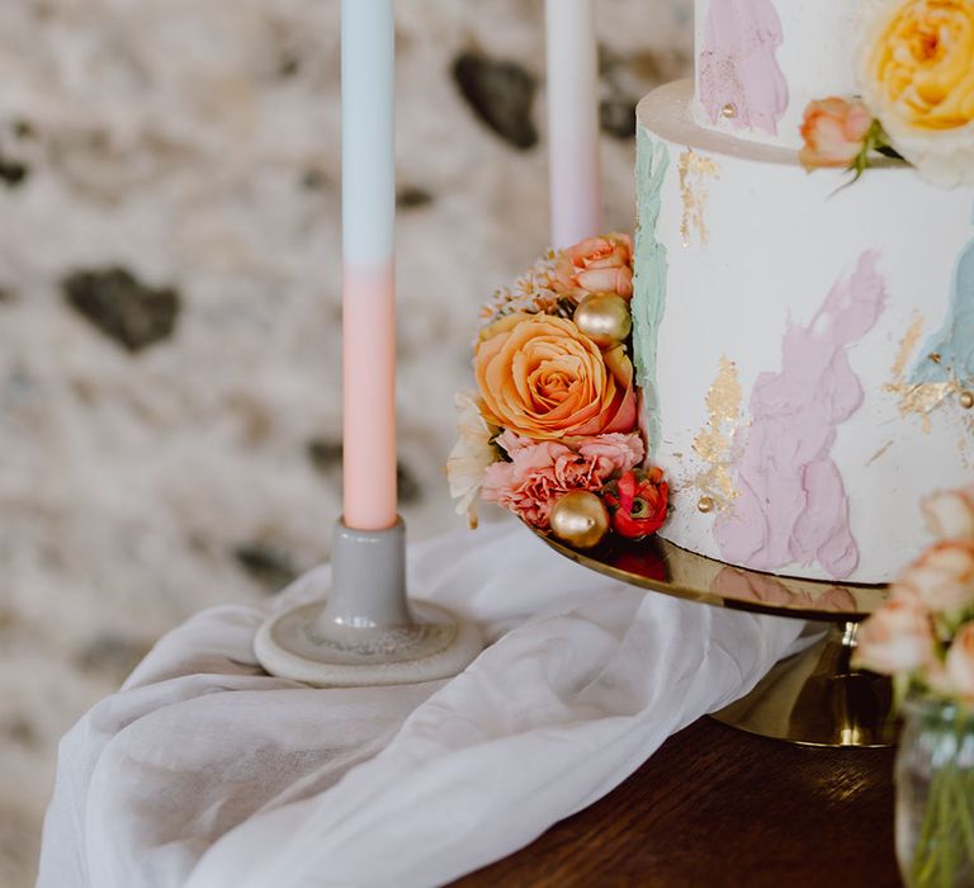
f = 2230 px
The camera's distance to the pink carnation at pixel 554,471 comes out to 90 cm.
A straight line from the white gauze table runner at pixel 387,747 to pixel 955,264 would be 28 cm long.
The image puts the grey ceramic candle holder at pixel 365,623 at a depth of 98 cm.
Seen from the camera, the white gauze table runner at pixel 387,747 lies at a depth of 85 cm.
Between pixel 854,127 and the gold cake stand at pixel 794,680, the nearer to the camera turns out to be pixel 854,127.
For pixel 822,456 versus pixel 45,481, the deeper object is pixel 45,481.
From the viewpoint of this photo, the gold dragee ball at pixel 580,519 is 88 cm away.
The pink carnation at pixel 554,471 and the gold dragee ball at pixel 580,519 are 3 cm apart.
